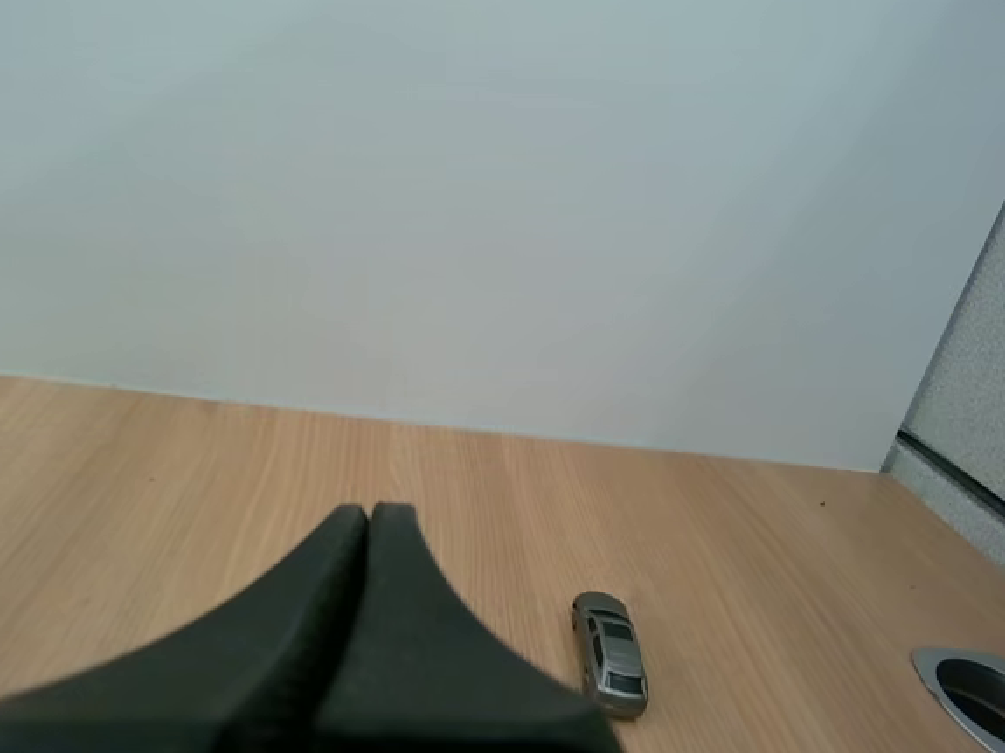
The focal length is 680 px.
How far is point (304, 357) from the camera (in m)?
0.485
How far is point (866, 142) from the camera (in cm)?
44.6
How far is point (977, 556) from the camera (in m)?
0.462
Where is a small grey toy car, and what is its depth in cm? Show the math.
Position in the image: (610, 652)
Edge pixels: (599, 593), (622, 719)
Size in pixels = sqrt((622 - 599)^2 + (719 - 593)^2) = 128 px
Real size ≈ 6.1 cm
Distance = focal length * real size / size in pixels = 680 * 6.1 / 128 = 32.4 cm
